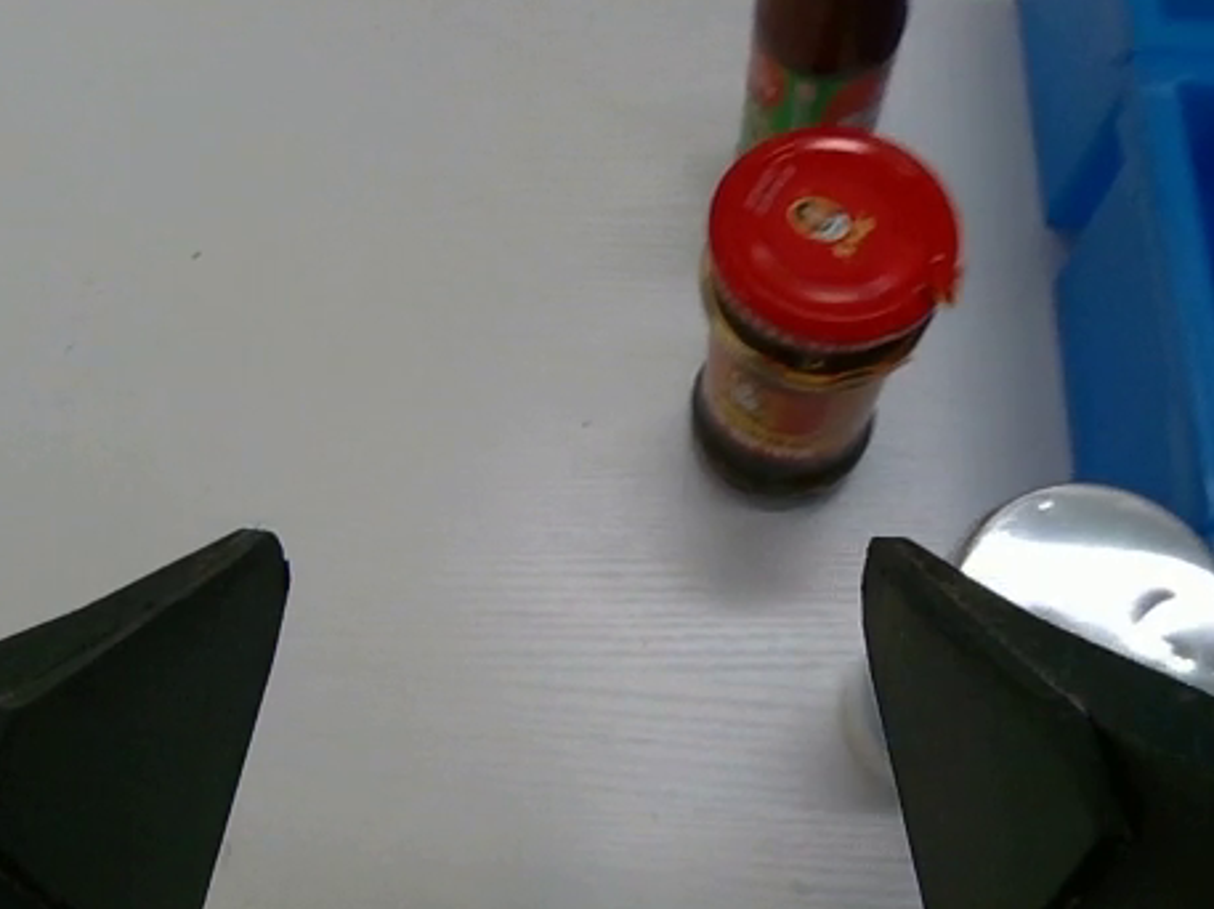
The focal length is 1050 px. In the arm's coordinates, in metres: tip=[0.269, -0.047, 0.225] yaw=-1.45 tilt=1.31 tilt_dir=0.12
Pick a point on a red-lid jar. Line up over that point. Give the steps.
Red-lid jar: at (832, 237)
Going straight down, the gripper lands at: (598, 761)
Error right in the picture: about 0.062 m
Error up in the picture: about 0.111 m
Picture right, in the arm's axes = (cos(yaw), sin(yaw)) = (cos(-1.45), sin(-1.45)) = (0.121, -0.993)
Picture up, in the arm's axes = (-sin(yaw), cos(yaw)) = (0.993, 0.121)
Move = error right * picture right + error up * picture up = 0.062 * (0.121, -0.993) + 0.111 * (0.993, 0.121) = (0.118, -0.048) m
New position = tip + move = (0.269, -0.047) + (0.118, -0.048) = (0.387, -0.095) m
Length of the move = sqrt(0.118^2 + (-0.048)^2) = 0.127 m
Lined up already (within 0.02 m)? 0.127 >= 0.02, so no
